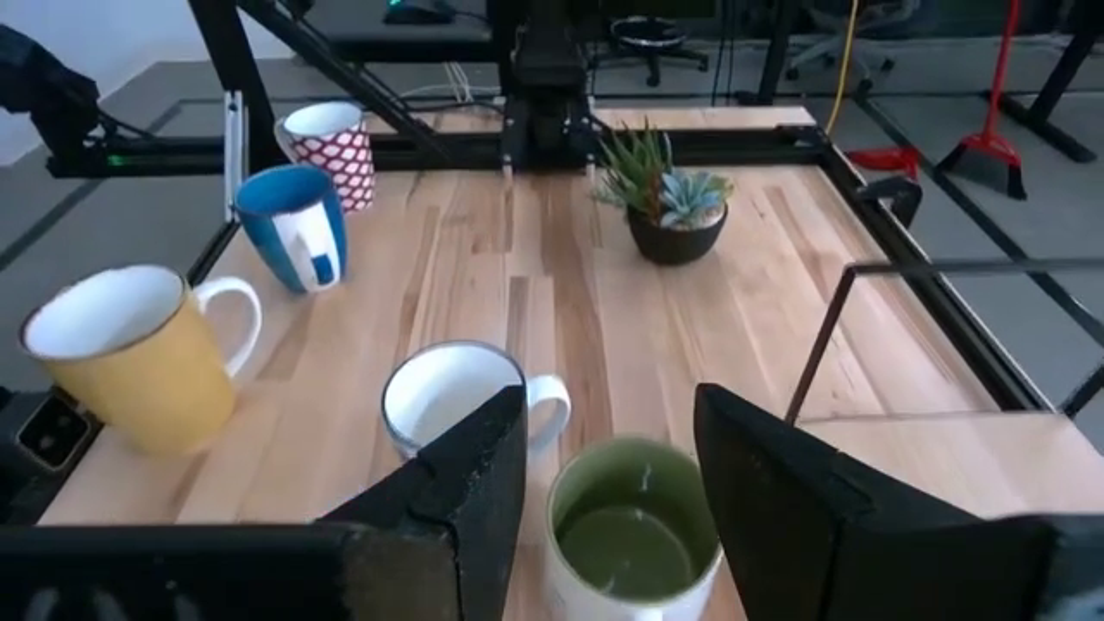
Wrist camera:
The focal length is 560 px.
Q: From the image, estimate how long the blue-and-white mug at pixel <278, 188> really is. Round it.
A: around 12 cm
Q: What's the minimum gripper opening that fits around the blue-and-white mug at pixel <278, 188>? Round it.
A: around 8 cm
Q: Camera-wise, the olive green mug at pixel <630, 532> or the small potted plant, which is closer?
A: the olive green mug
